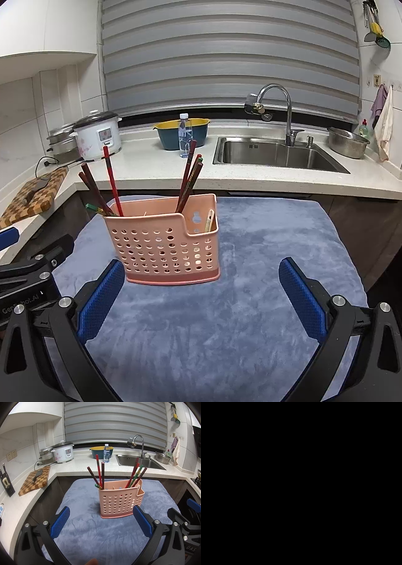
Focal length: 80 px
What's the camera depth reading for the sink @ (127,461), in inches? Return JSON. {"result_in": 39.6}
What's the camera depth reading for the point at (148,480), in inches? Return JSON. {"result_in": 21.2}
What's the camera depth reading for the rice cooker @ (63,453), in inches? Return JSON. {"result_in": 28.3}
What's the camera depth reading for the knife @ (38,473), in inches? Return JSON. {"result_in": 21.6}
